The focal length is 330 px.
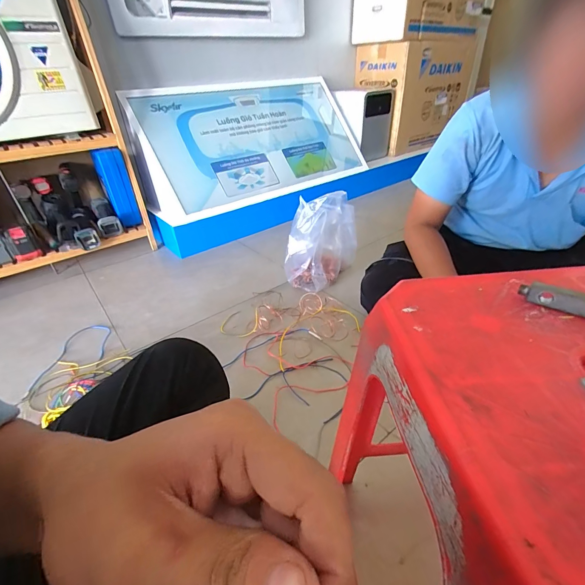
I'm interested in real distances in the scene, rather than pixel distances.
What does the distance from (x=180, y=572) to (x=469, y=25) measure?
2957 millimetres

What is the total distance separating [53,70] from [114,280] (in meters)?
0.683

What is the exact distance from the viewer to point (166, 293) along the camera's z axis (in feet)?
3.743

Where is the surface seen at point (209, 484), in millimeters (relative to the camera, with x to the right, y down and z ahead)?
(-30, 69, 118)

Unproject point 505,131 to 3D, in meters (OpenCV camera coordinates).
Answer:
(0.474, -0.359, 0.726)

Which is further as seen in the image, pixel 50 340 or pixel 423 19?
pixel 423 19

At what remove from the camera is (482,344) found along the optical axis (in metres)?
0.231

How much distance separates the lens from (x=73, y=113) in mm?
1107

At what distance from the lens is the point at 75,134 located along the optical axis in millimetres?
1136

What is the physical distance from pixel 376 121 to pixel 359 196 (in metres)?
0.447

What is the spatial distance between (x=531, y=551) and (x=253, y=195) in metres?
1.486

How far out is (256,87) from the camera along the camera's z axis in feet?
5.402

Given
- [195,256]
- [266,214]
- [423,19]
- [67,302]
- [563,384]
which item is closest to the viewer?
[563,384]

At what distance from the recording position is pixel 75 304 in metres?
1.084

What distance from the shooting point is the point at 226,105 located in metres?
1.533

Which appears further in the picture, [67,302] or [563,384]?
[67,302]

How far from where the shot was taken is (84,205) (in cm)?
140.8

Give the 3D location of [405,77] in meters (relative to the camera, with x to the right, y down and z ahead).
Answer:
(0.657, -1.246, 1.888)

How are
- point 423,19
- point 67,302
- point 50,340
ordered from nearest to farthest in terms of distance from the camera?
point 50,340 → point 67,302 → point 423,19

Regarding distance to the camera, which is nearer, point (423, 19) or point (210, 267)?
point (210, 267)

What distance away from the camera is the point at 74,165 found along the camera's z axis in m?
1.479

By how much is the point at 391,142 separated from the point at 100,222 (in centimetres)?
173.1

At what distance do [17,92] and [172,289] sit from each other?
0.772 m
